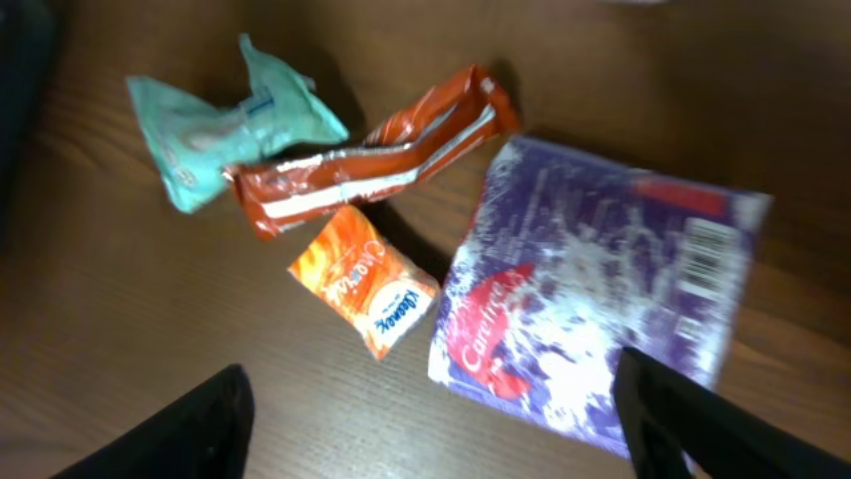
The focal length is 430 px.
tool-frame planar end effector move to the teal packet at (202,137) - Left by 0.127 metres / up by 0.021 metres.
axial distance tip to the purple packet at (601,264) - 0.090 metres.
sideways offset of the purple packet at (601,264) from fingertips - Right by 0.076 metres.
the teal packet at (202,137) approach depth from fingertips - 0.176 metres.
